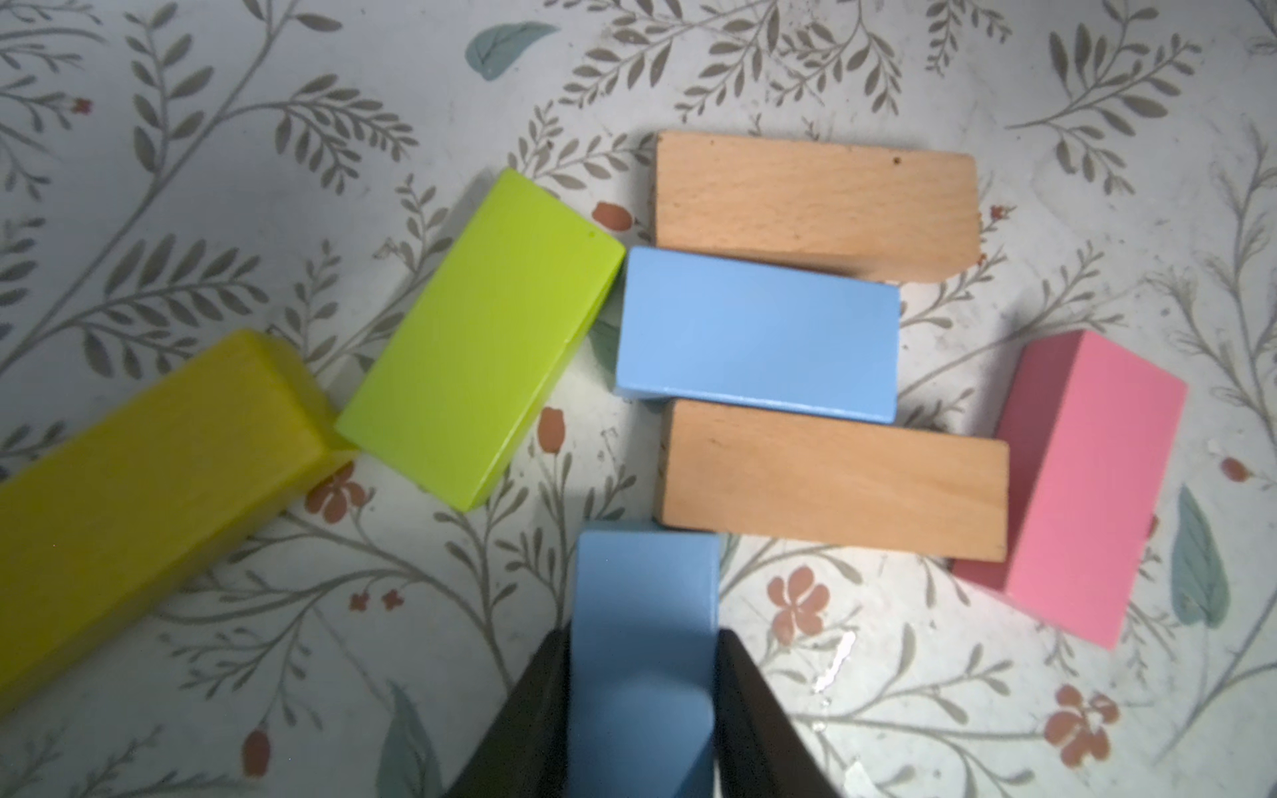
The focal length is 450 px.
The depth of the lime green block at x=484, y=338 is 9.0 cm.
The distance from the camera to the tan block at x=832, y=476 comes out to 9.4 cm.
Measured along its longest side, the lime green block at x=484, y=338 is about 6.0 cm.
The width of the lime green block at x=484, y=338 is 3.1 cm.
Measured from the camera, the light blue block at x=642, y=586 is 8.8 cm away.
